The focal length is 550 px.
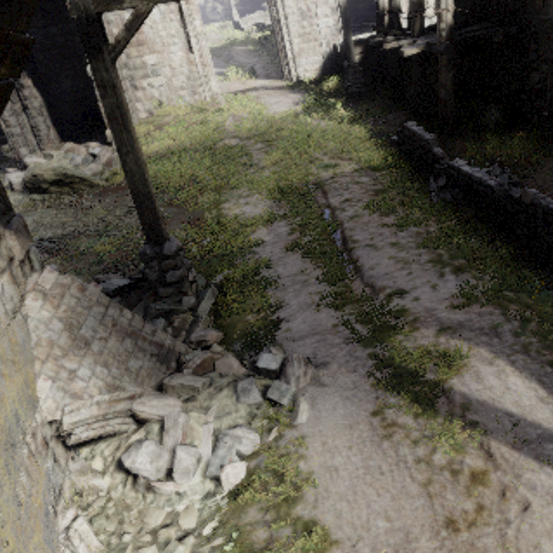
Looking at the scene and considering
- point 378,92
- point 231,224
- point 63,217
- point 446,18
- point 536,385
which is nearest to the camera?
point 536,385

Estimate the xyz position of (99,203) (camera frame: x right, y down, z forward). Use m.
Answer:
(-4.59, -1.96, 15.38)

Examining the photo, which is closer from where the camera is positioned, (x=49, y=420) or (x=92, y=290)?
(x=49, y=420)

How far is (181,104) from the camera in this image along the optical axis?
79.9 ft

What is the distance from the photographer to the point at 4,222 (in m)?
6.66

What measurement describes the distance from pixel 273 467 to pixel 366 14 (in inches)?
1131

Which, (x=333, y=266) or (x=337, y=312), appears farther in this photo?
(x=333, y=266)

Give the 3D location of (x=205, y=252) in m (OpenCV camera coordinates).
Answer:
(-1.33, -0.49, 11.17)

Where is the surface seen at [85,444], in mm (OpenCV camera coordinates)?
(-2203, 1982, 6925)

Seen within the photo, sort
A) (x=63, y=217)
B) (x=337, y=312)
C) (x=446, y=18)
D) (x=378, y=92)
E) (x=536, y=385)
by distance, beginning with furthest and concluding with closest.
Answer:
(x=378, y=92)
(x=63, y=217)
(x=446, y=18)
(x=337, y=312)
(x=536, y=385)

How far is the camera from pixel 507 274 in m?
8.05

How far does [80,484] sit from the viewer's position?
6331 mm

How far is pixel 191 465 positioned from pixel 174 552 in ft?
2.83

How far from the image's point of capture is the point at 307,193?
41.8 ft

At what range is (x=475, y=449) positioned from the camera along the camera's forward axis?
17.6ft

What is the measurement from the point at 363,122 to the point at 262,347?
11.5 meters

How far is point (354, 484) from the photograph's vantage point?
5.30 meters

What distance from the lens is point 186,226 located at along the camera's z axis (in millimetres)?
12761

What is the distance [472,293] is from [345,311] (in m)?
1.84

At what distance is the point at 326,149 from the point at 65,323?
33.3 feet

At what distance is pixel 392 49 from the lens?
712 inches

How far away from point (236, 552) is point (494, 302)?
4580 mm
